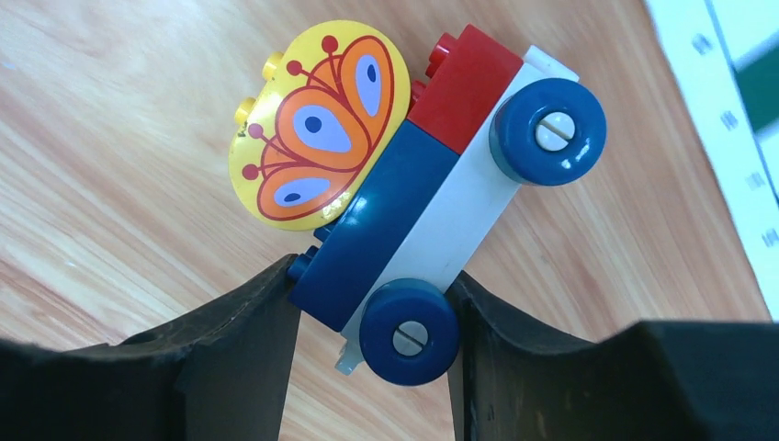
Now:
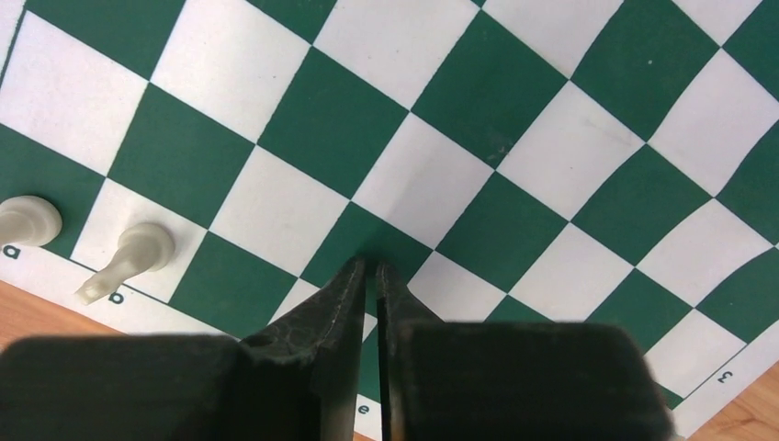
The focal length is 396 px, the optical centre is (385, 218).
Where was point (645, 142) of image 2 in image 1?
out of view
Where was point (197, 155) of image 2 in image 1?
out of view
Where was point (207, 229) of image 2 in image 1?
out of view
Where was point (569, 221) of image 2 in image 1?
out of view
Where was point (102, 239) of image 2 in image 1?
out of view
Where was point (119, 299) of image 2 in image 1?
out of view
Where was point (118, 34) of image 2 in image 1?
out of view
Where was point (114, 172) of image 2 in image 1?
out of view
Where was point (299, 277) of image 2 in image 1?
out of view
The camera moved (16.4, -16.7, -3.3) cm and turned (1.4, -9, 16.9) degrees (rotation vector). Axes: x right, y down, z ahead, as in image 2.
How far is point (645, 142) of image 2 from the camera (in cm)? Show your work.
In image 1: out of view, so can't triangulate
Depth ≈ 14.0 cm
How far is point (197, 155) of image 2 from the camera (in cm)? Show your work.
In image 1: out of view, so can't triangulate
Depth ≈ 13.2 cm
